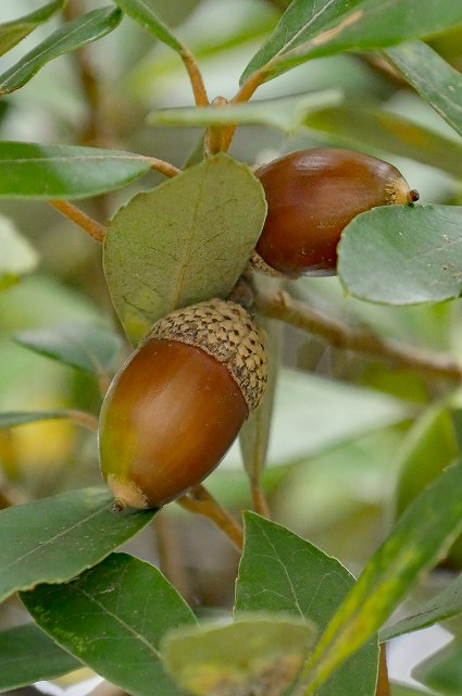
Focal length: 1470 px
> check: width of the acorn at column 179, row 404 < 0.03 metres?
yes
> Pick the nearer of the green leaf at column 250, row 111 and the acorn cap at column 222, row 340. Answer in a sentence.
That would be the green leaf.
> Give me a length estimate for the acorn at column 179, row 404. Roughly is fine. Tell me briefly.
About 0.03 metres, I think.
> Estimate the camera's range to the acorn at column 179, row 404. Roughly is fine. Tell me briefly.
Roughly 0.16 metres.
